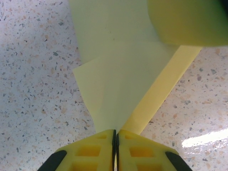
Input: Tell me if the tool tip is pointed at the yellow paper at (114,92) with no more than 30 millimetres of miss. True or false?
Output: True
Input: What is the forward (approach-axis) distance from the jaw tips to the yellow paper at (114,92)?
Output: Looks like 0.028 metres.
